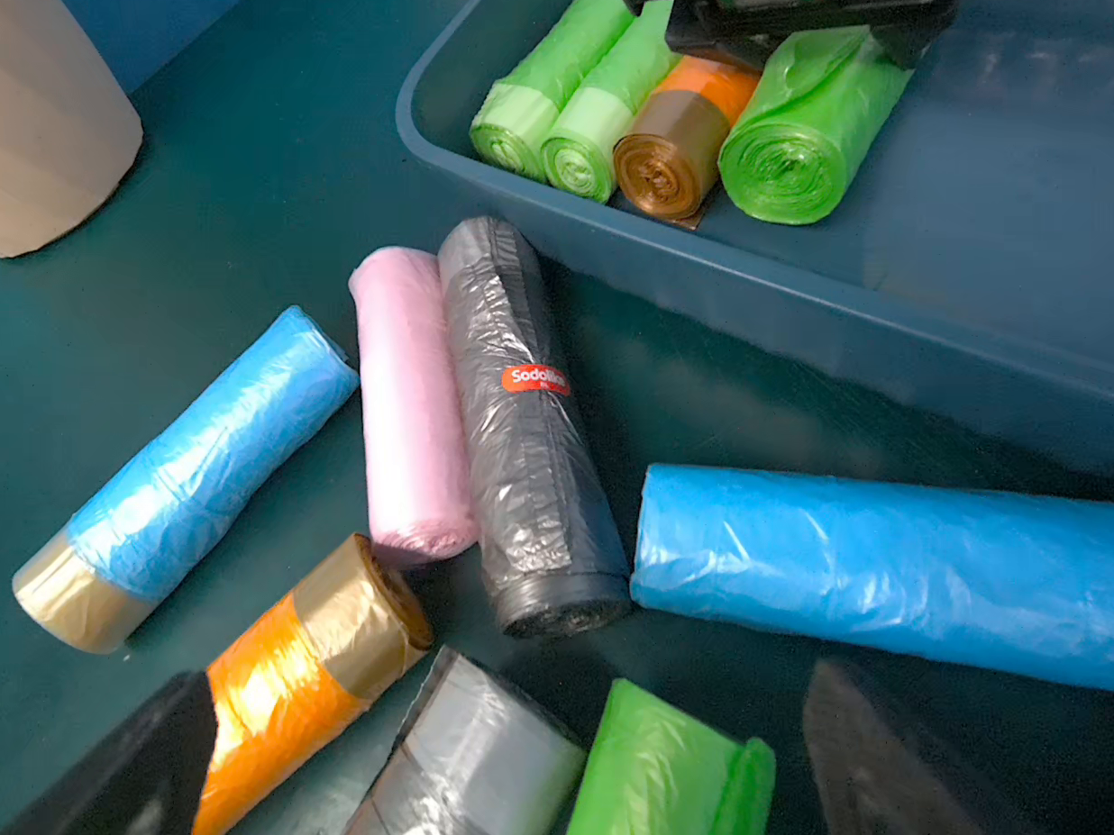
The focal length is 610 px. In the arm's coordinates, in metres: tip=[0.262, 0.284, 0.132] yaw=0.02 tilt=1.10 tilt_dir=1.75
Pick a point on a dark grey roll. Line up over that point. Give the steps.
Dark grey roll: at (548, 530)
Where the gripper would land: (596, 769)
Error right in the picture ~ -0.007 m
Error up in the picture ~ 0.059 m
Picture right, in the arm's axes = (cos(yaw), sin(yaw)) = (cos(0.02), sin(0.02)) = (1.000, 0.020)
Picture up, in the arm's axes = (-sin(yaw), cos(yaw)) = (-0.020, 1.000)
Move = error right * picture right + error up * picture up = -0.007 * (1.000, 0.020) + 0.059 * (-0.020, 1.000) = (-0.008, 0.059) m
Goal = tip + move = (0.262, 0.284) + (-0.008, 0.059) = (0.254, 0.343) m
Length of the move = sqrt((-0.008)**2 + 0.059**2) = 0.060 m
Already lined up (within 0.02 m)? 0.060 >= 0.02, so no
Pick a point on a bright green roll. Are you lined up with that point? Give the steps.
Bright green roll: at (668, 827)
Where the gripper would land: (596, 769)
Error right in the picture ~ 0.017 m
Error up in the picture ~ -0.011 m
Picture right, in the arm's axes = (cos(yaw), sin(yaw)) = (cos(0.02), sin(0.02)) = (1.000, 0.020)
Picture up, in the arm's axes = (-sin(yaw), cos(yaw)) = (-0.020, 1.000)
Move = error right * picture right + error up * picture up = 0.017 * (1.000, 0.020) + (-0.011) * (-0.020, 1.000) = (0.017, -0.011) m
Goal = tip + move = (0.262, 0.284) + (0.017, -0.011) = (0.279, 0.273) m
Length of the move = sqrt(0.017**2 + (-0.011)**2) = 0.02025 m
Lined up (within 0.02 m)? 0.02025 >= 0.02, so no
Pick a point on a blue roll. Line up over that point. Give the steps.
Blue roll: at (1035, 586)
Where the gripper would land: (596, 769)
Error right in the picture ~ 0.111 m
Error up in the picture ~ 0.034 m
Picture right, in the arm's axes = (cos(yaw), sin(yaw)) = (cos(0.02), sin(0.02)) = (1.000, 0.020)
Picture up, in the arm's axes = (-sin(yaw), cos(yaw)) = (-0.020, 1.000)
Move = error right * picture right + error up * picture up = 0.111 * (1.000, 0.020) + 0.034 * (-0.020, 1.000) = (0.110, 0.036) m
Goal = tip + move = (0.262, 0.284) + (0.110, 0.036) = (0.372, 0.320) m
Length of the move = sqrt(0.110**2 + 0.036**2) = 0.116 m
Already lined up (within 0.02 m)? 0.116 >= 0.02, so no
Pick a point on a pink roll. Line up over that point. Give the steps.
Pink roll: at (415, 440)
Where the gripper would land: (596, 769)
Error right in the picture ~ -0.059 m
Error up in the picture ~ 0.102 m
Picture right, in the arm's axes = (cos(yaw), sin(yaw)) = (cos(0.02), sin(0.02)) = (1.000, 0.020)
Picture up, in the arm's axes = (-sin(yaw), cos(yaw)) = (-0.020, 1.000)
Move = error right * picture right + error up * picture up = -0.059 * (1.000, 0.020) + 0.102 * (-0.020, 1.000) = (-0.061, 0.101) m
Goal = tip + move = (0.262, 0.284) + (-0.061, 0.101) = (0.201, 0.385) m
Length of the move = sqrt((-0.061)**2 + 0.101**2) = 0.118 m
Already lined up (within 0.02 m)? 0.118 >= 0.02, so no
